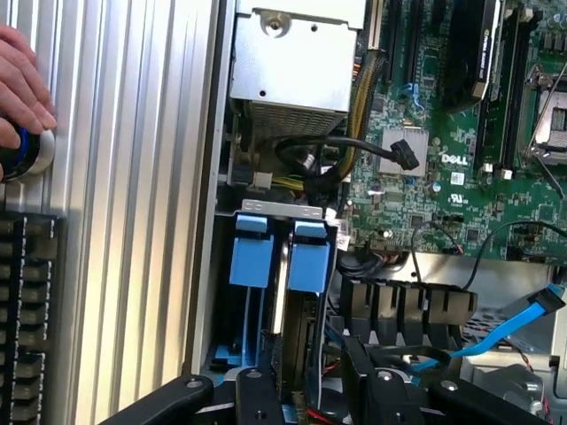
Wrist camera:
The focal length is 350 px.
### What's the z-distance of the disk at x=301, y=340 from the camera, in centimetres? Round it.
around 20 cm

### Which has the larger depth value, the point at x=56, y=26 or the point at x=210, y=345?
the point at x=56, y=26

### Quick one: how much further out is the point at x=88, y=133 than the point at x=446, y=289, in centimetres? Round it.
around 7 cm

